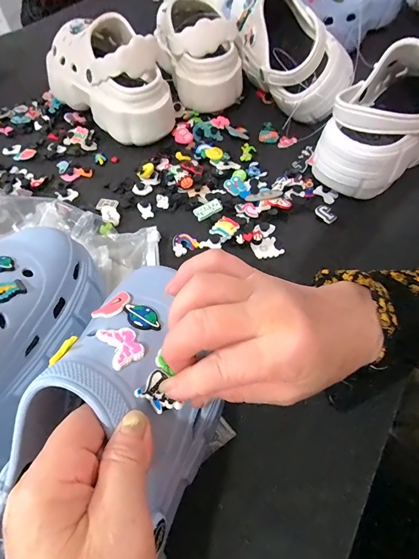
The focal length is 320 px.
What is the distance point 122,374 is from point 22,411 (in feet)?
0.178

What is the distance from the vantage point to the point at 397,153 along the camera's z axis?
351 millimetres

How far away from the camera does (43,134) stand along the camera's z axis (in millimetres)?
518

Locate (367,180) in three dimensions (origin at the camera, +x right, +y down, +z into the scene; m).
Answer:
(0.171, -0.106, 0.364)

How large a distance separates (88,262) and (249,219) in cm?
19.3

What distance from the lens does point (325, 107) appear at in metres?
0.459

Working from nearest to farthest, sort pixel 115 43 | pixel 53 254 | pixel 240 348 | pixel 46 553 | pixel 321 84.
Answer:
1. pixel 46 553
2. pixel 240 348
3. pixel 53 254
4. pixel 321 84
5. pixel 115 43

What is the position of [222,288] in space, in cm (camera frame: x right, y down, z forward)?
(0.7, 0.5, 17.6)

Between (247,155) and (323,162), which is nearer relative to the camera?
(323,162)

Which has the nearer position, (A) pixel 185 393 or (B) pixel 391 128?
(A) pixel 185 393

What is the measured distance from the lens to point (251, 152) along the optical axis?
1.523 feet

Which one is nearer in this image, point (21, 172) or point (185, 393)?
point (185, 393)

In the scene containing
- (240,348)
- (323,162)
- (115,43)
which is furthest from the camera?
(115,43)

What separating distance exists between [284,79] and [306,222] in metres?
0.213

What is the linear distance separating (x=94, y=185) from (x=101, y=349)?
325 millimetres

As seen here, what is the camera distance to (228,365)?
16.2 cm

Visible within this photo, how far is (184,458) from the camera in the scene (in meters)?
0.193

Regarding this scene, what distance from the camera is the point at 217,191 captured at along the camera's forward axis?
0.421 metres

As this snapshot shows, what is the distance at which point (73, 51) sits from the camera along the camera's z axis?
19.15 inches

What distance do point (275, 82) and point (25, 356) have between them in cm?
46.8

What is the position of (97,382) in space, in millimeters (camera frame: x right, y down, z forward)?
(-59, 55, 165)

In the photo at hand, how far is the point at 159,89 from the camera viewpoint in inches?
17.60

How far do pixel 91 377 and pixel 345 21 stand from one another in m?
0.732
